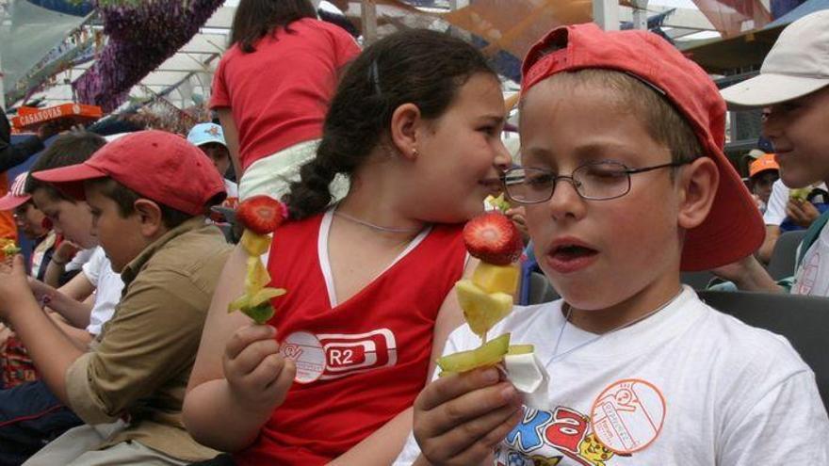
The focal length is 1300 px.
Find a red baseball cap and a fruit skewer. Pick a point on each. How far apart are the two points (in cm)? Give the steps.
Red baseball cap: pixel (689, 100), depth ≈ 97.2 cm
Fruit skewer: pixel (488, 288), depth ≈ 89.3 cm
Gap across the image ≈ 20.7 cm
Depth gap = 97.2 - 89.3 = 7.9 cm
Total distance = √(gap across the image² + depth gap²) = √(20.7² + 7.9²) = 22.2 cm
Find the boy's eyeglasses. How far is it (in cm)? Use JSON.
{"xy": [580, 181], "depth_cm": 94.4}
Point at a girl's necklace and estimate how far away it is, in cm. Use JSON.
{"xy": [377, 226], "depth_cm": 129.0}
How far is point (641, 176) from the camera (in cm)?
94.7
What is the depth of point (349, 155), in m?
1.32
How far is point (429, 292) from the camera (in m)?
1.23
